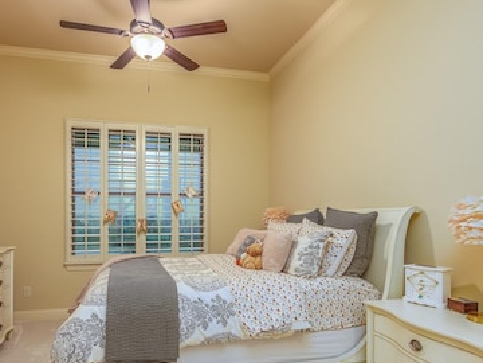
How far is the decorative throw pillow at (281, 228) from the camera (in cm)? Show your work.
Edges: (267, 224), (300, 230)
True size: about 29.1 cm
Size in pixels = sqrt((300 - 267)^2 + (230 - 224)^2) = 34 px
Focal length: about 340 px
Depth = focal length * true size / size in pixels = 340 * 29.1 / 34 = 291.0 cm
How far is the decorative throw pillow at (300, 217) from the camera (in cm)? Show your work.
Edges: (287, 217), (324, 219)
True size: about 33.3 cm
Size in pixels = sqrt((324 - 287)^2 + (219 - 217)^2) = 37 px
Depth = focal length * true size / size in pixels = 340 * 33.3 / 37 = 306.0 cm
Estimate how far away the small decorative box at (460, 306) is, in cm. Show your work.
Edges: (447, 301), (478, 309)
True size: about 17.1 cm
Size in pixels = sqrt((478 - 447)^2 + (309 - 301)^2) = 32 px
Depth = focal length * true size / size in pixels = 340 * 17.1 / 32 = 181.7 cm
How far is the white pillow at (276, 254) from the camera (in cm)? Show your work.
Edges: (278, 231), (278, 272)
True size: about 31.1 cm
Size in pixels = 272 - 231 = 41 px
Depth = focal length * true size / size in pixels = 340 * 31.1 / 41 = 257.9 cm
